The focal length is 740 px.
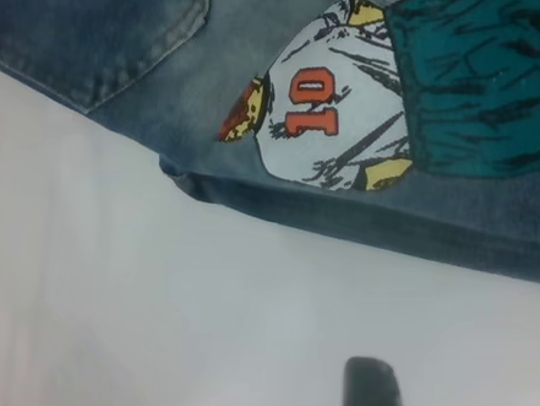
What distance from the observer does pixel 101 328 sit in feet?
1.219

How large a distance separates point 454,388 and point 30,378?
235mm

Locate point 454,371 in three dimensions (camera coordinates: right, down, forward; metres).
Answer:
(0.069, 0.063, 0.278)

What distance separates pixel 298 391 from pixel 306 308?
0.116 ft

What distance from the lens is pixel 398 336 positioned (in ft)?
0.935

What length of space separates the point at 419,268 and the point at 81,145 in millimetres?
182

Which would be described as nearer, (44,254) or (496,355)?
(496,355)

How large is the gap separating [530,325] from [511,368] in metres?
0.017

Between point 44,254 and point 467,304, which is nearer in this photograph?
point 467,304

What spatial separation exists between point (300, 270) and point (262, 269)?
0.019m

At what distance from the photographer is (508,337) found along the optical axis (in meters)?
0.269

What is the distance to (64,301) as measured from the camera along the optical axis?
385 mm

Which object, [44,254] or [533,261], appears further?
[44,254]

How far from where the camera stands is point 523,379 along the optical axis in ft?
0.876

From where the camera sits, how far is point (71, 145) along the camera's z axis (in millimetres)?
374

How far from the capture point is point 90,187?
0.369 metres

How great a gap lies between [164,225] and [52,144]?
0.271 feet

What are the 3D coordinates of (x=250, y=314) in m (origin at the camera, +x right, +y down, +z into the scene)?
(-0.008, 0.048, 0.322)

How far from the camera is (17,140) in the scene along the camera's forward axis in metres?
0.395

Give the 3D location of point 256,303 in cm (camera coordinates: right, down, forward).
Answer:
(-0.6, 4.3, 32.0)

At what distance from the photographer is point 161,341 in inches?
13.82
